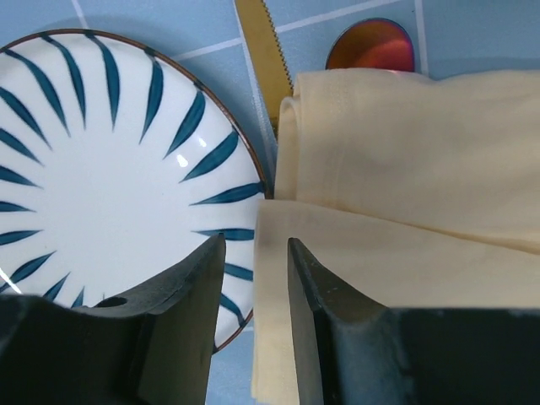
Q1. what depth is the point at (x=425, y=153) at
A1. Somewhere near 15.8 cm.

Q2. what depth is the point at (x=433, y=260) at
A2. Somewhere near 16.6 cm.

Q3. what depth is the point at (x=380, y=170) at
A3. Somewhere near 16.3 cm.

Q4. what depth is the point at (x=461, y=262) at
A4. Somewhere near 16.5 cm.

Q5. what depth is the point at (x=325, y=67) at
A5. Somewhere near 16.0 cm.

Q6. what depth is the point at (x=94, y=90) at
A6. Somewhere near 17.5 cm.

